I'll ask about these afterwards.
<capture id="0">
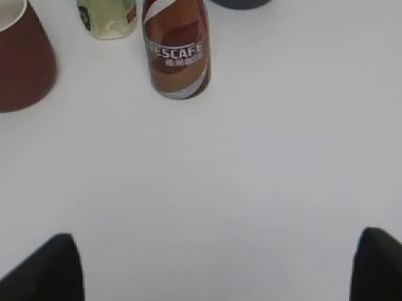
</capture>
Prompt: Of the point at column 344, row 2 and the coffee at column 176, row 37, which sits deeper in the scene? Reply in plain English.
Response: Of the point at column 344, row 2 and the coffee at column 176, row 37, the one sitting further away is the point at column 344, row 2.

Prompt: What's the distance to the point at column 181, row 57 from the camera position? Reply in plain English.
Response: The camera is separated from the point at column 181, row 57 by 432 mm.

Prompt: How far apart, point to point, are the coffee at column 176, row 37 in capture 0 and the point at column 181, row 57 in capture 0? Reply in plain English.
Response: The distance of the coffee at column 176, row 37 in capture 0 from the point at column 181, row 57 in capture 0 is about 19 mm.

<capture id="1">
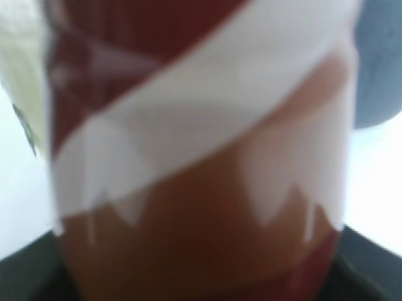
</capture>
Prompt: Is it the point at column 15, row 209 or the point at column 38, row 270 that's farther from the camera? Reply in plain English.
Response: Checking the point at column 15, row 209 against the point at column 38, row 270, the farther from the camera turns out to be the point at column 15, row 209.

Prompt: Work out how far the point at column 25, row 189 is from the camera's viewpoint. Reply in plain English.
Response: From the lens, the point at column 25, row 189 is about 142 mm away.

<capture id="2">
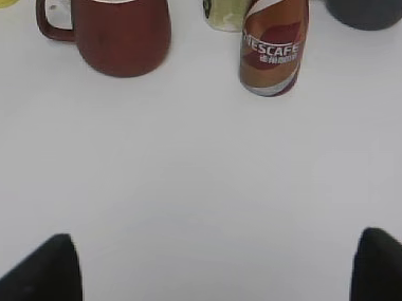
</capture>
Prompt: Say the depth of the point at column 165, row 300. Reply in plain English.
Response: The point at column 165, row 300 has a depth from the camera of 356 mm.

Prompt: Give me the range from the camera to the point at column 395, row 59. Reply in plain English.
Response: From the viewpoint of this photo, the point at column 395, row 59 is 509 mm away.

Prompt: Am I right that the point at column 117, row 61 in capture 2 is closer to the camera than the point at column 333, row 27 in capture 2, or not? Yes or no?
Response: yes

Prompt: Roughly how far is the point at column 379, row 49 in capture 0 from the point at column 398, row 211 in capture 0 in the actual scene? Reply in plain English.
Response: Taking depth into account, the point at column 379, row 49 in capture 0 and the point at column 398, row 211 in capture 0 are 186 mm apart.

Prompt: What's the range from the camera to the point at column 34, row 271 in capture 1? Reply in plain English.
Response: The point at column 34, row 271 in capture 1 lies at roughly 65 mm from the camera.

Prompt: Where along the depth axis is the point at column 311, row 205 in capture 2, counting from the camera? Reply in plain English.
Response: In camera coordinates, the point at column 311, row 205 in capture 2 has a depth of 403 mm.

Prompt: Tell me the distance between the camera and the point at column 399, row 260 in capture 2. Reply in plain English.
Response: Relative to the camera, the point at column 399, row 260 in capture 2 sits at a depth of 98 mm.

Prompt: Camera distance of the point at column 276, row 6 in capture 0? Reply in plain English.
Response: The point at column 276, row 6 in capture 0 lies at roughly 552 mm from the camera.

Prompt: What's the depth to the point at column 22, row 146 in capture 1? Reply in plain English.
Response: The z-distance from the camera to the point at column 22, row 146 in capture 1 is 160 mm.

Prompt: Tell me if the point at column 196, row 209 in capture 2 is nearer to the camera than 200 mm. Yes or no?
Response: no

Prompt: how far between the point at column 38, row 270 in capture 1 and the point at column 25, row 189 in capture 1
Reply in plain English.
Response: The real-world distance between the point at column 38, row 270 in capture 1 and the point at column 25, row 189 in capture 1 is approximately 89 mm.

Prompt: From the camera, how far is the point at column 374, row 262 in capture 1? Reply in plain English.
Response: The depth of the point at column 374, row 262 in capture 1 is 67 mm.

